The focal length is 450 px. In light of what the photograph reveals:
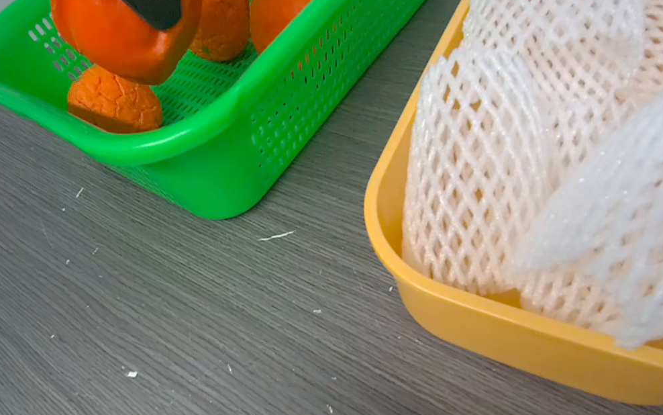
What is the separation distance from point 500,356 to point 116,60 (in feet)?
0.772

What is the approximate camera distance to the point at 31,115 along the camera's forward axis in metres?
0.260

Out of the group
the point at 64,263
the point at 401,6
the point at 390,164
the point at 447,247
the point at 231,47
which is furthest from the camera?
the point at 231,47

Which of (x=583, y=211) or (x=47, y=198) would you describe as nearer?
(x=583, y=211)

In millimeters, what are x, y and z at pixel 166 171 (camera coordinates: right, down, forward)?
(-91, -17, 247)

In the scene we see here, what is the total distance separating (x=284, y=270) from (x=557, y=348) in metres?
0.158

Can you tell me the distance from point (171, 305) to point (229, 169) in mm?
89

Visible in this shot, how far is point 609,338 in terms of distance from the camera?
14.6 centimetres

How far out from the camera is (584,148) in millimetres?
194

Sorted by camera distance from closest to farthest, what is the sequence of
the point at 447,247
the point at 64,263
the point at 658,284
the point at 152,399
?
the point at 658,284 < the point at 447,247 < the point at 152,399 < the point at 64,263

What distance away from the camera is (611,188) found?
0.488ft

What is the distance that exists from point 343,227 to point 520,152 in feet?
0.399

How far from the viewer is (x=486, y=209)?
18.4 centimetres

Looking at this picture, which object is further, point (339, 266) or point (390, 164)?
point (339, 266)

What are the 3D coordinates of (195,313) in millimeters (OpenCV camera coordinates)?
(-84, 62, 267)

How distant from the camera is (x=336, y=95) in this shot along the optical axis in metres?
0.330

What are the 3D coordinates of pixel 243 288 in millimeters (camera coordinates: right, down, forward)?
(-55, 48, 271)

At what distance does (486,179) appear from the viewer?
18.5 cm

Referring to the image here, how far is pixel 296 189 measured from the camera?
312 millimetres

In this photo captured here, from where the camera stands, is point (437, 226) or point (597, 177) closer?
point (597, 177)

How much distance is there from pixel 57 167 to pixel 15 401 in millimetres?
208

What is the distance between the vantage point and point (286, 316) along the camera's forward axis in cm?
25.1

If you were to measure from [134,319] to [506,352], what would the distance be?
0.713 ft
